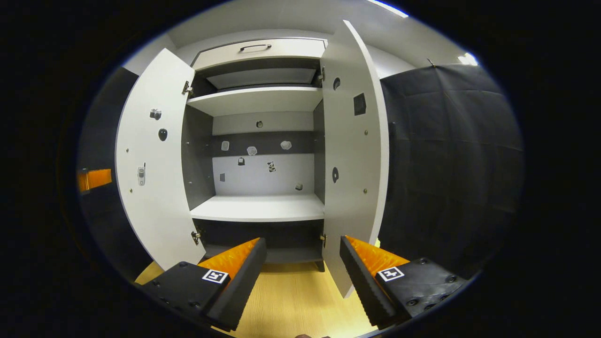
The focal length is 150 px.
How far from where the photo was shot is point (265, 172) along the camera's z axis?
68.6 cm

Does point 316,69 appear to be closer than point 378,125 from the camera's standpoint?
No

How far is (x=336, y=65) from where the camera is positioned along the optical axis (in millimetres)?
270

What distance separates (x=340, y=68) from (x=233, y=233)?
78.0cm

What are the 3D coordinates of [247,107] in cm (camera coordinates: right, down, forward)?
(-23.3, -32.0, 56.6)

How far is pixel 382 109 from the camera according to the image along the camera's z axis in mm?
160

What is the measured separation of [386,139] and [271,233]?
24.69 inches

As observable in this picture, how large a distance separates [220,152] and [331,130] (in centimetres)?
54.2

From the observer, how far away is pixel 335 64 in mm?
275

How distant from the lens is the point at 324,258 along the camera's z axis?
436 millimetres

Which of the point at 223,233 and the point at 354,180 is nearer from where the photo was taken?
the point at 354,180

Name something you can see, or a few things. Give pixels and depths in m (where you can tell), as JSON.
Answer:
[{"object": "drawer", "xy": [258, 49]}, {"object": "white shelves", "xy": [257, 100], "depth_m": 0.496}, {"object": "floor", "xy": [295, 301]}]

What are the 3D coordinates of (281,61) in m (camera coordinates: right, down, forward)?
(-0.076, -0.491, 0.426)

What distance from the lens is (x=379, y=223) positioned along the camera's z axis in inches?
6.96

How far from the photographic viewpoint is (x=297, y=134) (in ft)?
2.25

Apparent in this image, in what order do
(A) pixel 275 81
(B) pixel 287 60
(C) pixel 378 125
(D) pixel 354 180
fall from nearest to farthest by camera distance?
(C) pixel 378 125, (D) pixel 354 180, (B) pixel 287 60, (A) pixel 275 81

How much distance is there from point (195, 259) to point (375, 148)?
647 mm

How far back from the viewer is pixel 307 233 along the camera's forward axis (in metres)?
0.63
